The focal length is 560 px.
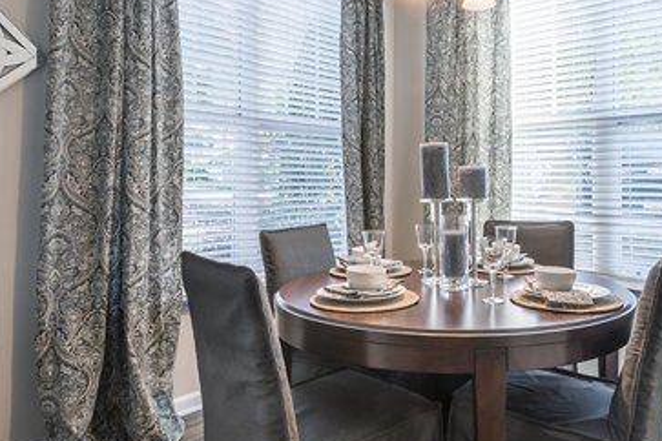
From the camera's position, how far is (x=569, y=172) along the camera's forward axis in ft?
10.1

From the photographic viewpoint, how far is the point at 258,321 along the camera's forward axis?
1.31m

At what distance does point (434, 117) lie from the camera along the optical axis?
352cm

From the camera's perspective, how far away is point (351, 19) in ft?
11.7

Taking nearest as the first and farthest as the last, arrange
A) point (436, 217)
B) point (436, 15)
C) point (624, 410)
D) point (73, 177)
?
point (624, 410)
point (436, 217)
point (73, 177)
point (436, 15)

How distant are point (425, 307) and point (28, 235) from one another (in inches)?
67.4

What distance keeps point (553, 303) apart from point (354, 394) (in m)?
0.66

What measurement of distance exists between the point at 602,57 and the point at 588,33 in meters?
0.17

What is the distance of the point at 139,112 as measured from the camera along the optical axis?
8.32 feet

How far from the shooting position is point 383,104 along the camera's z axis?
148 inches

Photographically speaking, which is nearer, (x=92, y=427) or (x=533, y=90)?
(x=92, y=427)

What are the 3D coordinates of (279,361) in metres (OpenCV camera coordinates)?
(-0.12, 0.34, 1.34)

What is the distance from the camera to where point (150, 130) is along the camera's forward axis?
258 cm

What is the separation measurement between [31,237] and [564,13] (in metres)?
2.90

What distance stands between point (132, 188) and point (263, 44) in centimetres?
128

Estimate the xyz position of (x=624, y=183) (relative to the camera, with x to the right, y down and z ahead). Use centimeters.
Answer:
(158, -20, 285)

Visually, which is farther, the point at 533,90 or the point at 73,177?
the point at 533,90

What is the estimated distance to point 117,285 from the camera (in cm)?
256

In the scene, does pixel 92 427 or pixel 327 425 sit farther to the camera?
pixel 92 427

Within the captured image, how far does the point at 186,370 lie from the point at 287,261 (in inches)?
36.4

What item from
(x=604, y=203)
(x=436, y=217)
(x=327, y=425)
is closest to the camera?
(x=327, y=425)

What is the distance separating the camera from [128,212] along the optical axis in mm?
2518

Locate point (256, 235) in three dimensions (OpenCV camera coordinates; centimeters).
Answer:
(-41, 9, 329)
